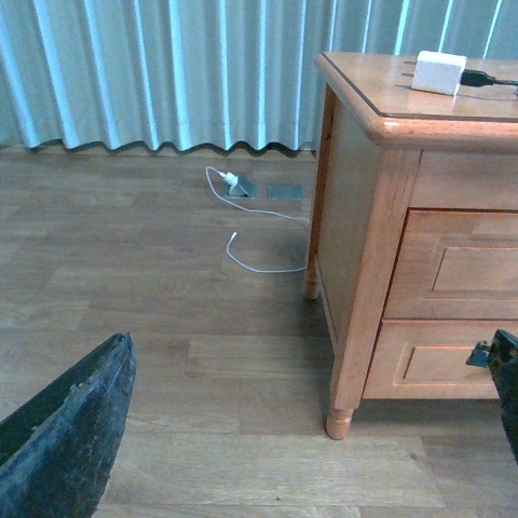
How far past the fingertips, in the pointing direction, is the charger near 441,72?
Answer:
40.6 cm.
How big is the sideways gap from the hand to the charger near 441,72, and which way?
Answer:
Right 17.8 cm.
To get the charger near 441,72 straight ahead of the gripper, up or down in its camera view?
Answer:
Up.
